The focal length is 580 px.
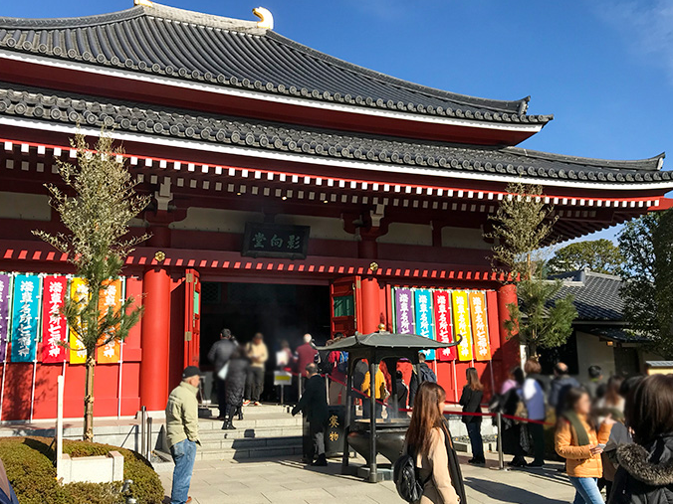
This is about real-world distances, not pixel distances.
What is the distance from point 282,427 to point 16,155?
733 centimetres

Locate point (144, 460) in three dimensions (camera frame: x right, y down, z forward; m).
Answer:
(-2.71, 2.96, 8.16)

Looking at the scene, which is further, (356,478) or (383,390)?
(383,390)

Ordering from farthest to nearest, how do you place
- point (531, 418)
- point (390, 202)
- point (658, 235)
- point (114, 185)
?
1. point (658, 235)
2. point (390, 202)
3. point (114, 185)
4. point (531, 418)

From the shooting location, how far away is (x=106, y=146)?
9275 mm

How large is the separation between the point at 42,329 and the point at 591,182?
40.5 feet

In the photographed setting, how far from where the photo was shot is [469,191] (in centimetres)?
1300

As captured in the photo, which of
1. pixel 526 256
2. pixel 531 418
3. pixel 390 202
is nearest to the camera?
pixel 531 418

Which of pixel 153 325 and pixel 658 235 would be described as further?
pixel 658 235

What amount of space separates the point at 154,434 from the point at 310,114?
839 centimetres

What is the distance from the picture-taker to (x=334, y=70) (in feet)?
66.7

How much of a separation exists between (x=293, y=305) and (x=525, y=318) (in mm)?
8298

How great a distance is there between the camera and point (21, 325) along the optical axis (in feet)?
36.2

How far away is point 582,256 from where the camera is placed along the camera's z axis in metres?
45.8

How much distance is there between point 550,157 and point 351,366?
971cm

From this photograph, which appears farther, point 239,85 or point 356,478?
point 239,85

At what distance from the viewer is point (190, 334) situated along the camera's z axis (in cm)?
1209

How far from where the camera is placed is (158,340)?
469 inches

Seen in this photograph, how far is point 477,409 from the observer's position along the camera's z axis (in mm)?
11479

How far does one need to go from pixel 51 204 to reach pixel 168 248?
97.1 inches

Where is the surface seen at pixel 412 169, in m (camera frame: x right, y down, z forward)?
(1.62, -1.76, 12.32)

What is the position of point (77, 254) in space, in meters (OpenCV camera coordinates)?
(-4.18, 0.05, 9.20)

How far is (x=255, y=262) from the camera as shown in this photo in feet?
42.8
